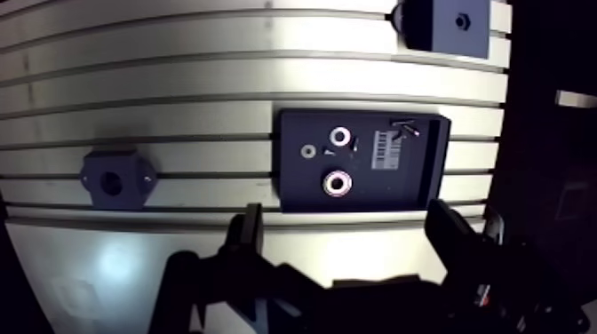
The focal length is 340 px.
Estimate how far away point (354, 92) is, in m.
0.397
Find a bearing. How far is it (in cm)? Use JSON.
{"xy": [338, 184], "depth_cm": 43.1}
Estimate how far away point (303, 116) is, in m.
0.400
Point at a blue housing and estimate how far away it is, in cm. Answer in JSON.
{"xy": [112, 180], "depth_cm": 41.7}
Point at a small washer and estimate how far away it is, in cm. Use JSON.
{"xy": [307, 153], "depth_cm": 41.5}
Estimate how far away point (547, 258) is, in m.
1.721
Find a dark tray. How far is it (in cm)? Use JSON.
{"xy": [418, 173], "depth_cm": 43.1}
